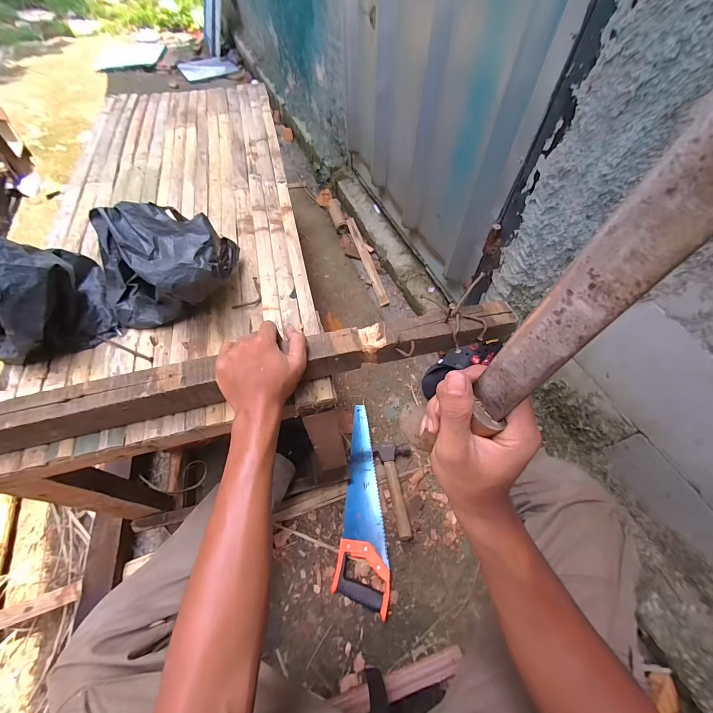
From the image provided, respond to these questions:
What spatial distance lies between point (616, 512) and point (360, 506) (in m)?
0.477

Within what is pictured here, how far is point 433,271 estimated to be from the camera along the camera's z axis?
3.405 ft

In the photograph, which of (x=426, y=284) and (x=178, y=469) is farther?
(x=426, y=284)

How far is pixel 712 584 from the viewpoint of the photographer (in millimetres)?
570

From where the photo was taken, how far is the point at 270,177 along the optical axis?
28.64 inches

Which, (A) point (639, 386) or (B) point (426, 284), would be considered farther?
(B) point (426, 284)

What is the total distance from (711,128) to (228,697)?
410 millimetres

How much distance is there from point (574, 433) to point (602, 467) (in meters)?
0.083

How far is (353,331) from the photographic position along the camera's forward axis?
43.2cm

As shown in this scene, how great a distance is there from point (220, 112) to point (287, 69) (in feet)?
3.775

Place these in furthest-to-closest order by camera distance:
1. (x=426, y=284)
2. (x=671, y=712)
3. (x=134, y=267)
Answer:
(x=426, y=284), (x=671, y=712), (x=134, y=267)

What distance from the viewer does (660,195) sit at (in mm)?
116

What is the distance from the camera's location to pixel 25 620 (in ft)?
2.117

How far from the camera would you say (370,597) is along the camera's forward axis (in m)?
0.660

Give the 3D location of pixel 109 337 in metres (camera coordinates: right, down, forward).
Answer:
(-0.378, -0.029, 0.494)

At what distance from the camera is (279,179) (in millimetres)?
729

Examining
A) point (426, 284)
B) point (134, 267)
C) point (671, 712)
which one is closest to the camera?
point (134, 267)

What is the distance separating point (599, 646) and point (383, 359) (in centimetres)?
33.6

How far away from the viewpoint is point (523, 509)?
1.793ft

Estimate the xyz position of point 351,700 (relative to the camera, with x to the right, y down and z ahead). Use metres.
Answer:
(-0.008, 0.543, 0.509)

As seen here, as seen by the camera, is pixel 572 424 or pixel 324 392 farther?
pixel 572 424

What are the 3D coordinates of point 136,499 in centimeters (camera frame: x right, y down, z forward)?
(-40.5, 26.3, 59.3)

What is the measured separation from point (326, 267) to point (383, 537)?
89.2cm
